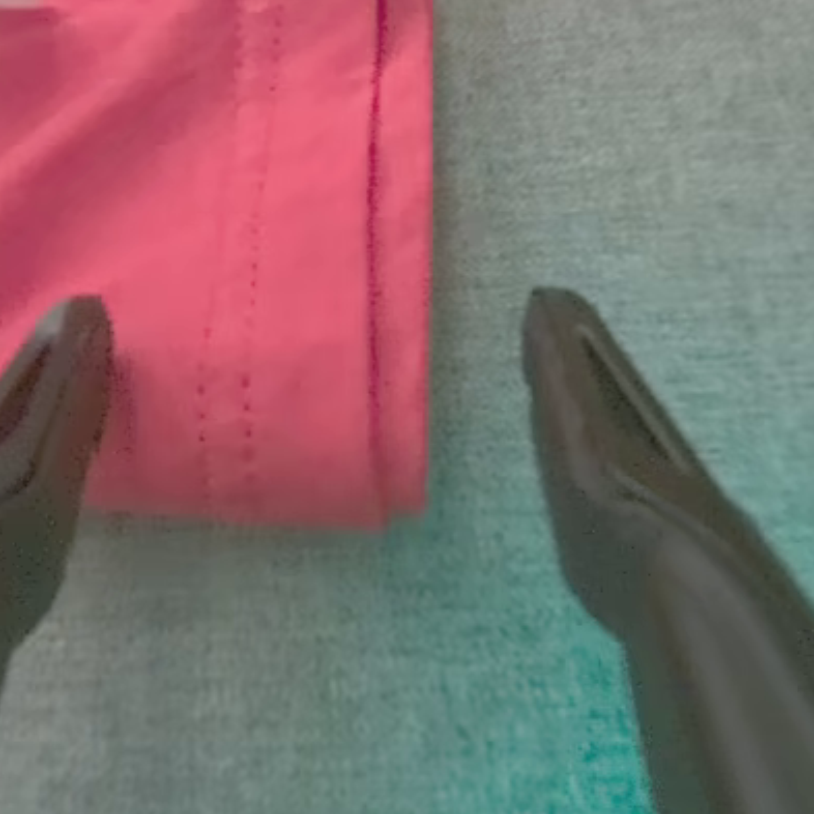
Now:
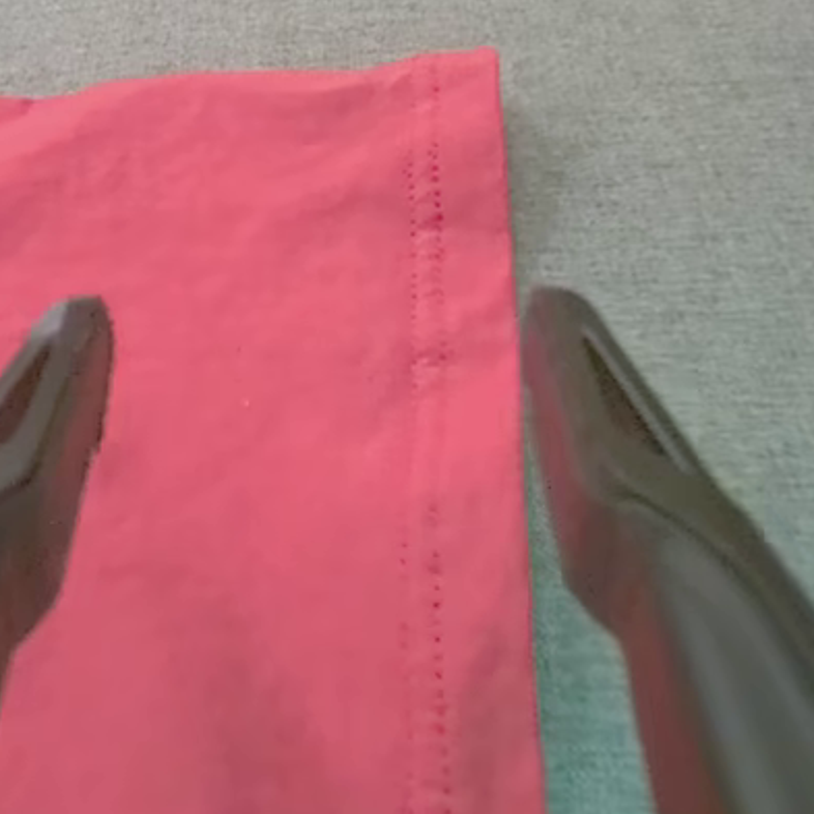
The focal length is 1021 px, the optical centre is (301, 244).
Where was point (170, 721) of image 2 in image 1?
[91, 230]
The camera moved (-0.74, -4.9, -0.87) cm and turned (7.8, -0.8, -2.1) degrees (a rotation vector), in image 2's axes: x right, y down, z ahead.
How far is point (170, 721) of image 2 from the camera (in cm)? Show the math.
Same point in image 1: (91, 230)
Lens distortion: small
Corrected for the turn = (91, 230) rotated by (-7.8, 0.8, 2.1) degrees = (103, 362)
Disparity in y = 362 - 721 = -359 px
Pixels from centre = 362 - 244 = 118 px
Depth = (focal length * move down - pixels from centre * move ahead) / disparity = (1021 * (-4.9) - 118 * (-0.87)) / (-359) = (-5002.9 - (-102.66)) / (-359) = -4900.24 / (-359) = 13.6 cm
